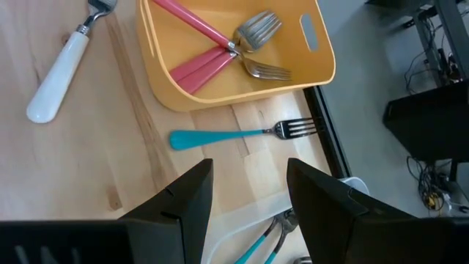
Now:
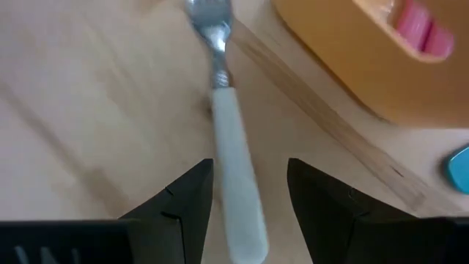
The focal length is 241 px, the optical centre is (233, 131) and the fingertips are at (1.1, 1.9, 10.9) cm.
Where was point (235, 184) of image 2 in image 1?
[56, 78]
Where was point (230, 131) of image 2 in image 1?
[70, 55]
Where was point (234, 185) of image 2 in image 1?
[55, 78]
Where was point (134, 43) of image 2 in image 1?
out of view
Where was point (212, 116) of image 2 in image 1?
[65, 44]
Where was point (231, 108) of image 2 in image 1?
[79, 45]
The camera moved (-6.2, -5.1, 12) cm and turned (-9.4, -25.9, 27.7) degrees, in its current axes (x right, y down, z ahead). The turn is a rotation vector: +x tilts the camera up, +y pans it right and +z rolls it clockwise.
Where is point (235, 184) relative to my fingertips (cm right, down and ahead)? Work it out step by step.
Match in image 1: (56, 78)
Lens distortion: small
Corrected for the turn = (56, 78) rotated by (9.4, 25.9, -27.7) degrees = (172, 102)
Shift in y = 102 - 184 = -82 px
Pixels from centre = 102 - 131 = -29 px
Depth = (focal length · move down - pixels from centre · move ahead) / shift = (241 · (-5.1) - (-29) · 12) / (-82) = (-1229.1 - (-348)) / (-82) = -881.1 / (-82) = 10.7 cm
Right of the camera = (x - centre x) · depth / focal length = (235 - 233) · 10.7 / 241 = 0.1 cm
Down from the camera = (y - centre y) · depth / focal length = (184 - 131) · 10.7 / 241 = 2.4 cm
Offset = (right, down, depth) - fingertips = (0.1, 2.4, 10.7) - (1.1, 1.9, 10.9) = (-1.0, 0.5, -0.2) cm
Between the fingers? yes
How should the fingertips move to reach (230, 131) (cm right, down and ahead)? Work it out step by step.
Match in image 1: (70, 55)
Lens distortion: small
Corrected for the turn = (70, 55) rotated by (9.4, 25.9, -27.7) degrees = (171, 79)
Shift in x = 171 - 230 = -59 px
Pixels from centre = 171 - 233 = -62 px
Depth = (focal length · move right - pixels from centre · move ahead) / shift = (241 · (-6.2) - (-62) · 12) / (-59) = (-1494.2 - (-744)) / (-59) = -750.2 / (-59) = 12.7 cm
Right of the camera = (x - centre x) · depth / focal length = (230 - 233) · 12.7 / 241 = -0.2 cm
Down from the camera = (y - centre y) · depth / focal length = (131 - 131) · 12.7 / 241 = 0.0 cm
Offset = (right, down, depth) - fingertips = (-0.2, 0.0, 12.7) - (1.1, 1.9, 10.9) = (-1.3, -1.9, 1.8) cm
Between the fingers? no
